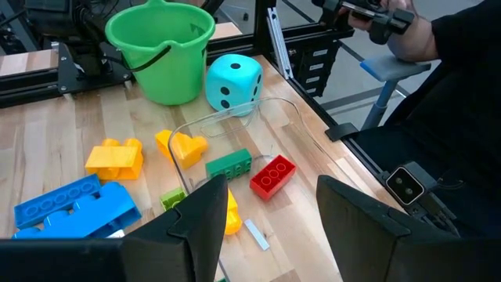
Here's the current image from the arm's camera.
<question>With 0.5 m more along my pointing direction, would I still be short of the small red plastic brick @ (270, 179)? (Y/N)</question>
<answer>N.</answer>
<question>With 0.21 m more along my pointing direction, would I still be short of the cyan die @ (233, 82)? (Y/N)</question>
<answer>Y.</answer>
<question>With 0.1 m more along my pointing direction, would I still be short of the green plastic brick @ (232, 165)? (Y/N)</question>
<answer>Y.</answer>
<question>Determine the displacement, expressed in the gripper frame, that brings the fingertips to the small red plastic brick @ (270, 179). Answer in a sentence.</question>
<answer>Move the gripper 1.4 cm to the right, 11.1 cm down and 21.5 cm forward.</answer>
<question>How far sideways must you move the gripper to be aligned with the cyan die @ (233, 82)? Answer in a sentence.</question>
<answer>Seen from the wrist camera, the cyan die @ (233, 82) is offset from the fingertips by 4.1 cm to the left.</answer>
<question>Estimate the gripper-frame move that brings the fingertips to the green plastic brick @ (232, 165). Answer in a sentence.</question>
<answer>You'd move 3.8 cm to the left, 9.2 cm down and 22.1 cm forward.</answer>
